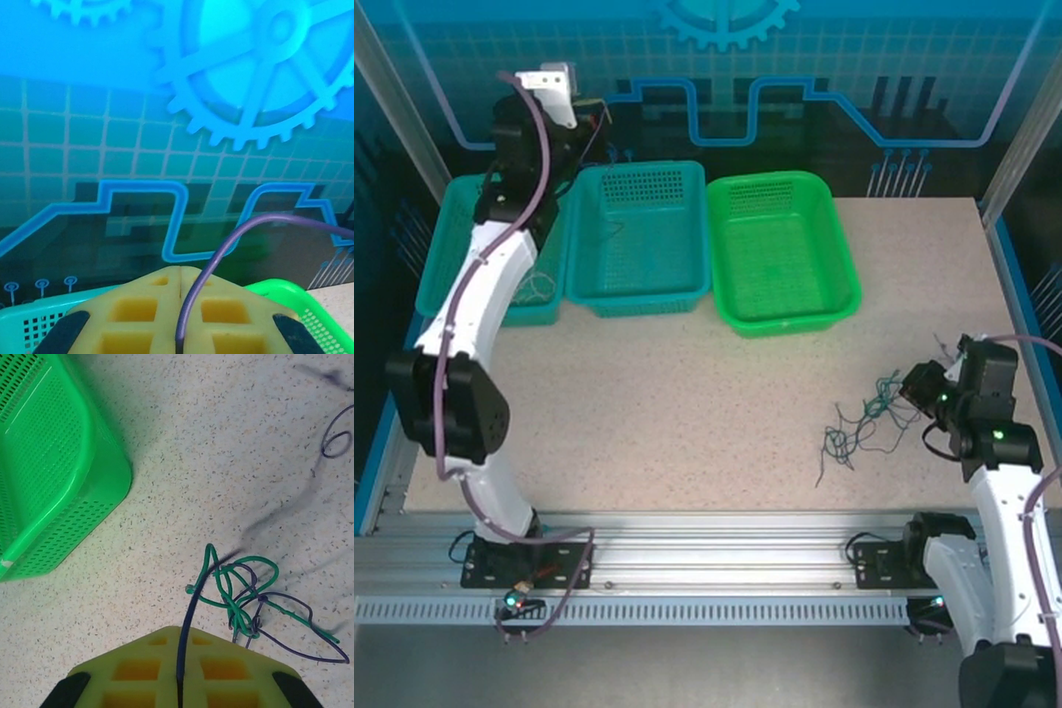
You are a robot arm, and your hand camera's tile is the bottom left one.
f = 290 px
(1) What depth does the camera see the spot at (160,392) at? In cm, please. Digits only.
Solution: 33.1
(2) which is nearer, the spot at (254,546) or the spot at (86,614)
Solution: spot at (254,546)
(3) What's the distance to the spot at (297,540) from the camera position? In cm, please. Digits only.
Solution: 22.2
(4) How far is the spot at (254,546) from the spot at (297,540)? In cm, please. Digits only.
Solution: 3.4
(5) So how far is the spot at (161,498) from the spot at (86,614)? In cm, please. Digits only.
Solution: 16.0
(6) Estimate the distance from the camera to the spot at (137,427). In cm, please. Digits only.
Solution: 34.0
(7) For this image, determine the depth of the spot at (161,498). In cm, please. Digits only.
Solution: 30.2
